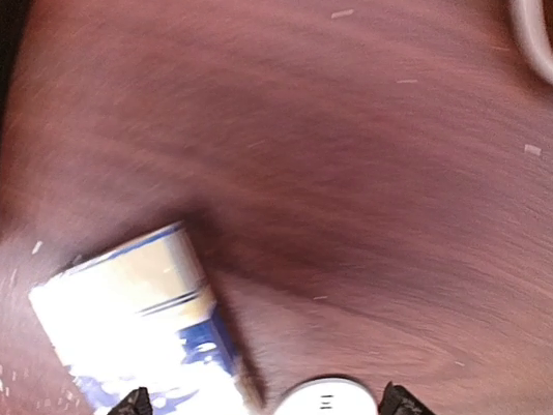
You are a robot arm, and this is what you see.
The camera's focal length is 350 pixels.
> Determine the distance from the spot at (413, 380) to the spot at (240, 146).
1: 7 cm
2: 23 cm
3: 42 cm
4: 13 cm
4
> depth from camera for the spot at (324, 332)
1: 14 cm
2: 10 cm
1
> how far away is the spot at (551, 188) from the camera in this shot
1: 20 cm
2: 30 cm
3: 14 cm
3
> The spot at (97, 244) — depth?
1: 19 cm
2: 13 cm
2
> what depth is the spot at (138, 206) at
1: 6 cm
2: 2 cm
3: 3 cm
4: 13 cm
4
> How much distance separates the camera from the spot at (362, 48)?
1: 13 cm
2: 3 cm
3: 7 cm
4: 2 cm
1
